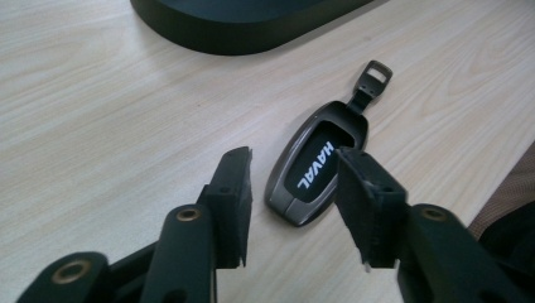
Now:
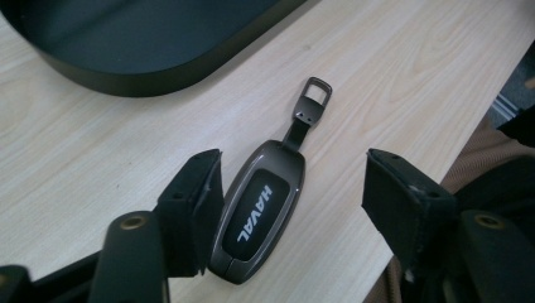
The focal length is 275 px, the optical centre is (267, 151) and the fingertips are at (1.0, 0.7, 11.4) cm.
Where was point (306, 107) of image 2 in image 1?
[368, 81]
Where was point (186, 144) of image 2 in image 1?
[252, 98]
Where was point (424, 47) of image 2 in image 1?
[481, 53]
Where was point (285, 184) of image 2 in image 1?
[348, 142]
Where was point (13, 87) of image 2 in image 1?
[109, 32]
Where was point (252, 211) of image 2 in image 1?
[314, 162]
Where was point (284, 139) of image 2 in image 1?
[348, 103]
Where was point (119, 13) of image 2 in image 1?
out of view
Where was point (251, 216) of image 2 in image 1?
[313, 166]
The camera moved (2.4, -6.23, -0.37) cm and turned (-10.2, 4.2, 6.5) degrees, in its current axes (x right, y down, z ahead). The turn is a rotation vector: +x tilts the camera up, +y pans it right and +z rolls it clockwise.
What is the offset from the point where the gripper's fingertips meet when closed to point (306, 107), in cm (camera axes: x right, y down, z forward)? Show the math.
Match in image 1: (368, 81)
Lens distortion: small
With the camera's turn undone = (368, 81) rotated by (10.2, -4.2, -6.5) degrees = (340, 18)
Parallax in y = 18 - 107 = -89 px
Pixels from centre = 18 - 151 = -133 px
Depth = (focal length * move down - pixels from centre * move ahead) / parallax = (275 * (-6.23) - (-133) * (-0.37)) / (-89) = (-1713.25 - 49.21) / (-89) = -1762.46 / (-89) = 19.8 cm
Right of the camera = (x - centre x) * depth / focal length = (306 - 267) * 19.8 / 275 = 2.8 cm
Down from the camera = (y - centre y) * depth / focal length = (107 - 151) * 19.8 / 275 = -3.2 cm
Offset = (right, down, depth) - fingertips = (2.8, -3.2, 19.8) - (1.0, 0.7, 11.4) = (1.8, -3.9, 8.4) cm
Between the fingers? no
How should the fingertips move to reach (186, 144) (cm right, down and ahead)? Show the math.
Match in image 1: (252, 98)
Lens distortion: small
With the camera's turn undone = (252, 98) rotated by (10.2, -4.2, -6.5) degrees = (221, 48)
Parallax in y = 48 - 144 = -96 px
Pixels from centre = 48 - 151 = -103 px
Depth = (focal length * move down - pixels from centre * move ahead) / parallax = (275 * (-6.23) - (-103) * (-0.37)) / (-96) = (-1713.25 - 38.11) / (-96) = -1751.36 / (-96) = 18.2 cm
Right of the camera = (x - centre x) * depth / focal length = (186 - 267) * 18.2 / 275 = -5.4 cm
Down from the camera = (y - centre y) * depth / focal length = (144 - 151) * 18.2 / 275 = -0.5 cm
Offset = (right, down, depth) - fingertips = (-5.4, -0.5, 18.2) - (1.0, 0.7, 11.4) = (-6.4, -1.2, 6.8) cm
Between the fingers? no
